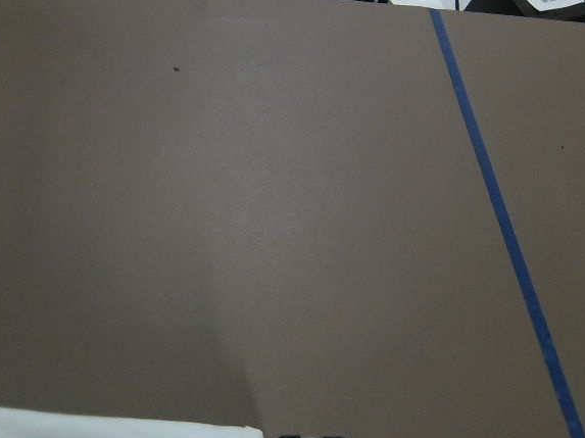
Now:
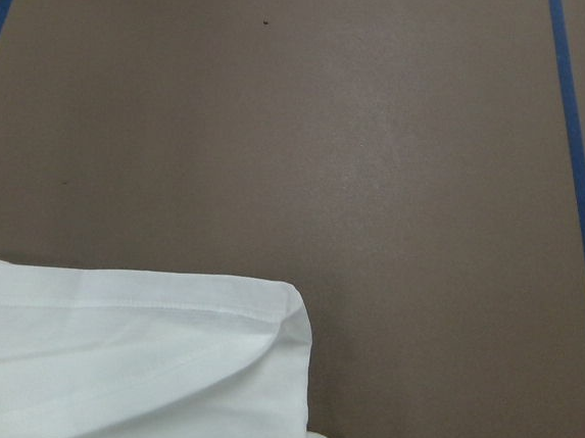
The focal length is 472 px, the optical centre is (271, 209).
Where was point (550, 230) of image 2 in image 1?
[482, 252]
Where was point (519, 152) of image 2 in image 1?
[440, 181]
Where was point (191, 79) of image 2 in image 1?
[101, 135]
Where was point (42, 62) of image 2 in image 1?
out of view
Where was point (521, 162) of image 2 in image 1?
[444, 190]
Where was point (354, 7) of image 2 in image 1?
[264, 49]
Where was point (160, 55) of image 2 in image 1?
[60, 111]
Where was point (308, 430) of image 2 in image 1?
out of view
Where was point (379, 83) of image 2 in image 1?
[302, 124]
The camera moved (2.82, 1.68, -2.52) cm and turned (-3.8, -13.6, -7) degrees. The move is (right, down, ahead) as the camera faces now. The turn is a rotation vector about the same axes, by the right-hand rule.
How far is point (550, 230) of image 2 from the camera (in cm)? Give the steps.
Match in image 1: (482, 252)
Lens distortion: small
With the camera's turn undone = (482, 252) rotated by (3.8, 13.6, 7) degrees = (627, 261)
Disparity in x = 627 - 550 = 77 px
Pixels from centre = 627 - 271 = 356 px
Depth = (focal length × move right - pixels from centre × move ahead) / disparity = (472 × 2.82 - 356 × (-2.52)) / 77 = (1331.04 - (-897.12)) / 77 = 2228.16 / 77 = 28.9 cm
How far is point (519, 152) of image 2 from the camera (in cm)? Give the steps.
Match in image 1: (440, 181)
Lens distortion: small
With the camera's turn undone = (440, 181) rotated by (3.8, 13.6, 7) degrees = (587, 175)
Disparity in x = 587 - 519 = 68 px
Pixels from centre = 587 - 271 = 316 px
Depth = (focal length × move right - pixels from centre × move ahead) / disparity = (472 × 2.82 - 316 × (-2.52)) / 68 = (1331.04 - (-796.32)) / 68 = 2127.36 / 68 = 31.3 cm
